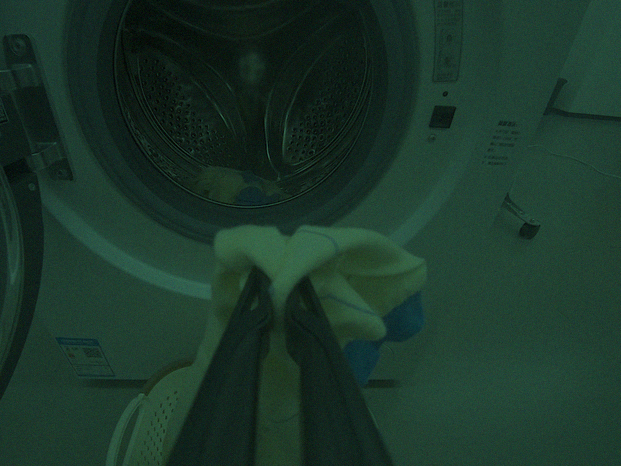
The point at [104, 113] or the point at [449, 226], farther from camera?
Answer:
point at [449, 226]
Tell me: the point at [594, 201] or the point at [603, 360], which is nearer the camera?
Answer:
point at [603, 360]
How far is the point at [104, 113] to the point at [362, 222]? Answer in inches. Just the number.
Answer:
12.1
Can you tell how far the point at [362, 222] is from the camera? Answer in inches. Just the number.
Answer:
16.0
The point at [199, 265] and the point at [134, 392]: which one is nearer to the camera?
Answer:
point at [199, 265]
